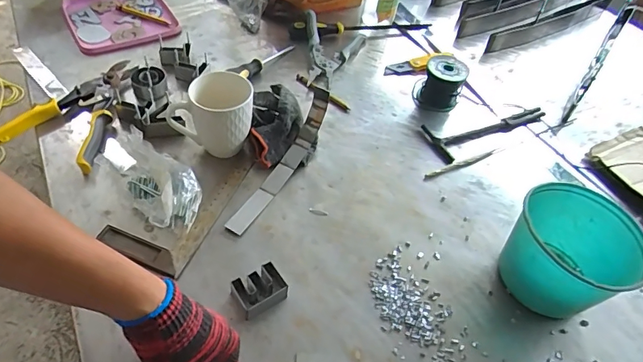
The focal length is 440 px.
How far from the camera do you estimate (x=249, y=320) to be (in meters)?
0.495

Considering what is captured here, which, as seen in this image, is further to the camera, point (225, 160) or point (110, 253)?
point (225, 160)

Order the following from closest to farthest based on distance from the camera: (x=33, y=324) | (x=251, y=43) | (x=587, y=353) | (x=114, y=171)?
(x=587, y=353)
(x=114, y=171)
(x=251, y=43)
(x=33, y=324)

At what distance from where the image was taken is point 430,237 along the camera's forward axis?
0.591m

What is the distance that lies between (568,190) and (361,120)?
1.048 ft

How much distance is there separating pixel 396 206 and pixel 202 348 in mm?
331

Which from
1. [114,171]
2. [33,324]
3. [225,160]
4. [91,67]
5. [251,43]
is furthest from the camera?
[33,324]

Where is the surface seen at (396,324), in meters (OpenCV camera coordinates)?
(0.084, 0.160, 0.510)

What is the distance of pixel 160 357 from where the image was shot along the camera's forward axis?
0.371 meters

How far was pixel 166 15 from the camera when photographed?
0.866 m

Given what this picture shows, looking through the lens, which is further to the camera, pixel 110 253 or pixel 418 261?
pixel 418 261

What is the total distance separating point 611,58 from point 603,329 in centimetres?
61.5

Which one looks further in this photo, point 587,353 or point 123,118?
point 123,118

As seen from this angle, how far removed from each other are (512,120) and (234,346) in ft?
1.923

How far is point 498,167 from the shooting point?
0.693 meters

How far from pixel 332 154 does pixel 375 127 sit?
0.100 m

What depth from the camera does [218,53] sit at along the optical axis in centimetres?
79.7

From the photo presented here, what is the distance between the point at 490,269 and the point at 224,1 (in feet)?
2.329

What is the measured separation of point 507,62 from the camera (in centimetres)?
89.5

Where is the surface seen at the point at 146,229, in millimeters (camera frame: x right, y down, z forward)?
(-221, 61, 552)

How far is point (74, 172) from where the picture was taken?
0.597m

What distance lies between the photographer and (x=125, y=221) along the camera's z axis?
1.826ft

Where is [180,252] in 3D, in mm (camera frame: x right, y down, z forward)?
(-170, 85, 528)
